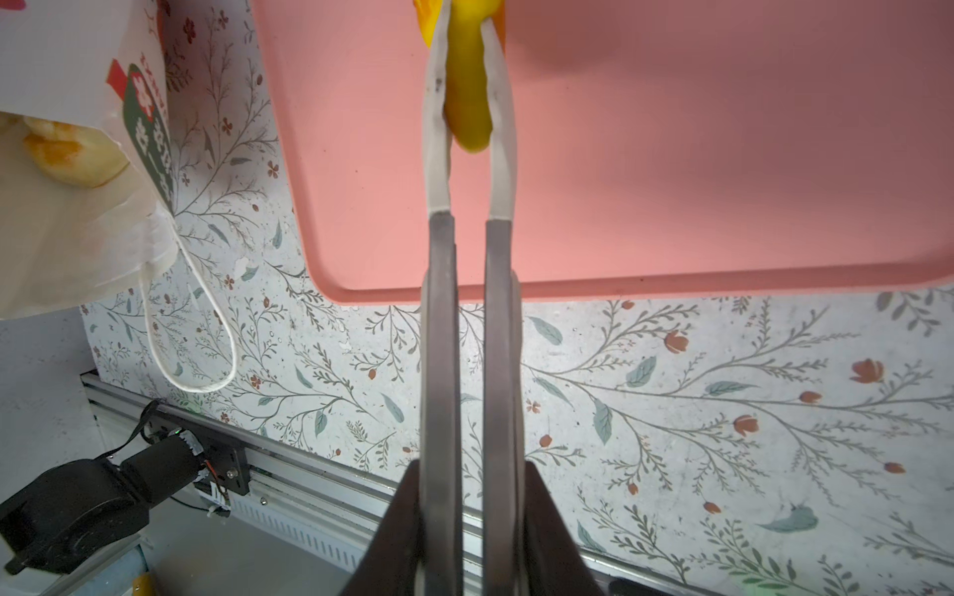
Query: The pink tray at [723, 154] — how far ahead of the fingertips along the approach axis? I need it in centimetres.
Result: It's 11.1 cm.
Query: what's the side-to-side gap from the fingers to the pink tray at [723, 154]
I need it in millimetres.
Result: 124 mm right or so.
